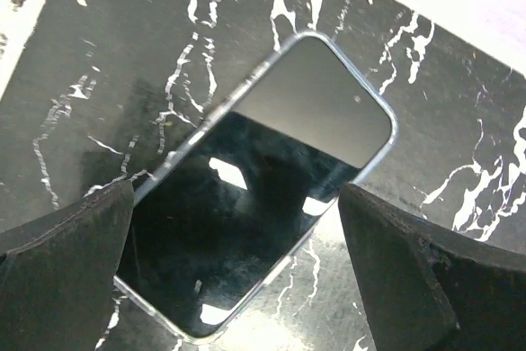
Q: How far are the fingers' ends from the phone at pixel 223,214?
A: around 21 mm
